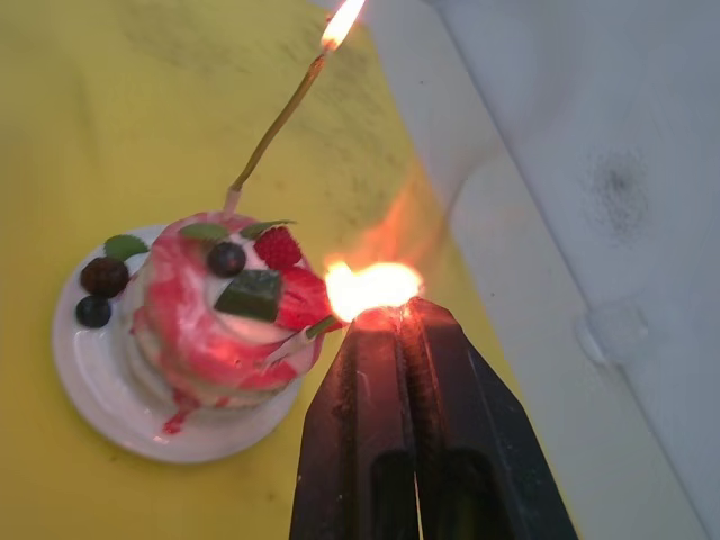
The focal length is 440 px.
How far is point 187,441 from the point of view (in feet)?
0.649

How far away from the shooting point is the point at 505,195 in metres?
0.580

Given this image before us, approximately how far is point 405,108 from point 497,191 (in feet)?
0.535

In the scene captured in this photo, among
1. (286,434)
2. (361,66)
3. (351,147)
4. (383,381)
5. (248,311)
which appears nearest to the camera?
(383,381)

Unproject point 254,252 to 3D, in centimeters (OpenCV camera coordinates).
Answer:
(-4.4, -0.7, 17.6)

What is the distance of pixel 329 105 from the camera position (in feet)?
1.317

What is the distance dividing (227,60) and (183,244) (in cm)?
23.5

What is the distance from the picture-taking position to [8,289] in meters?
0.187

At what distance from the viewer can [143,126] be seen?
26.6 cm

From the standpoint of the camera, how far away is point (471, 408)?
65 mm

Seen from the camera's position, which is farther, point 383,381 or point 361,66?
point 361,66

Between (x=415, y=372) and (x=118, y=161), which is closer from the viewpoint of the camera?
(x=415, y=372)

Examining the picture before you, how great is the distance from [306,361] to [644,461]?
0.479 meters

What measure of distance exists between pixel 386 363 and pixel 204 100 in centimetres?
29.6

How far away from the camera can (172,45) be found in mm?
314

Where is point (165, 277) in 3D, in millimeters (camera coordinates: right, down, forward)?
(-76, 3, 168)

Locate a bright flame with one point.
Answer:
(372, 288)

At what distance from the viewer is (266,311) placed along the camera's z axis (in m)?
0.171
